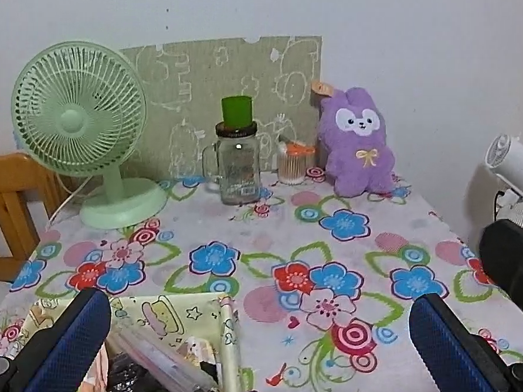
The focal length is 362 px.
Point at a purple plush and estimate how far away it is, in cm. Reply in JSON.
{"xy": [357, 144], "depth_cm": 64.7}
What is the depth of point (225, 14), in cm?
63.4
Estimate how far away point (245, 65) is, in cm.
68.6
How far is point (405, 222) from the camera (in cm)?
57.1
